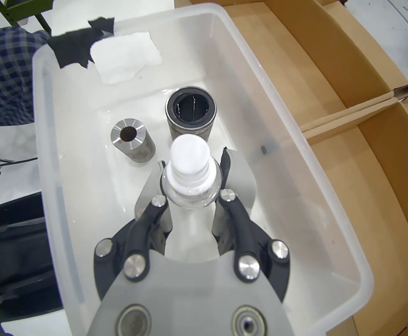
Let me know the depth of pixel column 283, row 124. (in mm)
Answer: It's about 123 mm away.
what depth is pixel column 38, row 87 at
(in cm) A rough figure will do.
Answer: Pixel column 38, row 87 sits about 12 cm away.
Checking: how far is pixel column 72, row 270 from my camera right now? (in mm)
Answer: 94 mm.
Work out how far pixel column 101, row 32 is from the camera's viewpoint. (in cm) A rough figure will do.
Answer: About 14 cm from the camera.
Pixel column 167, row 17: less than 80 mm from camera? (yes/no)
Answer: no
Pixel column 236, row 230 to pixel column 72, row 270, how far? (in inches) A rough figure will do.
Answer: It comes to 4 in.
